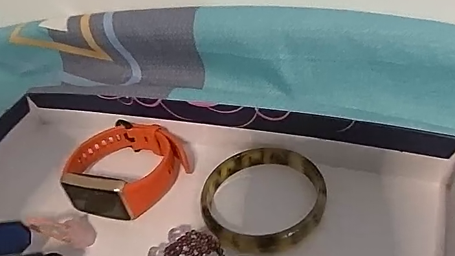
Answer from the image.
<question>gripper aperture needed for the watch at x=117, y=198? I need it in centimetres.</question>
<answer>7 cm</answer>
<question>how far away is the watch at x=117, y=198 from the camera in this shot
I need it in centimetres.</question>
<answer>19 cm</answer>
